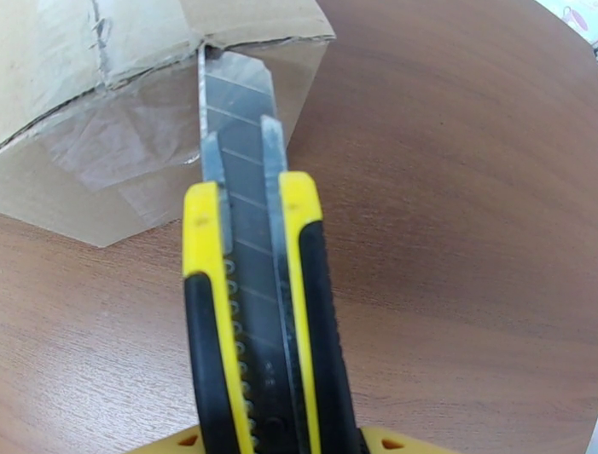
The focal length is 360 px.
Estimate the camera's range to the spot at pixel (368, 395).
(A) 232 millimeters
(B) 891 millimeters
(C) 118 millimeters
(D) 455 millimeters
A

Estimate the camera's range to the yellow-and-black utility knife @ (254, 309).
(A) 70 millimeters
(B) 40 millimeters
A

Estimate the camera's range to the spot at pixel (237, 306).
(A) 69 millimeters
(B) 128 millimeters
A

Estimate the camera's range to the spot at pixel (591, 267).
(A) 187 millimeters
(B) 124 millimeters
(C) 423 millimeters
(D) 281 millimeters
D

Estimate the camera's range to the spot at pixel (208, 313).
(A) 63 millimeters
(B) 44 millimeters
A

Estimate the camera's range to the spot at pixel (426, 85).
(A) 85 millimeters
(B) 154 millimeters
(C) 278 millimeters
C

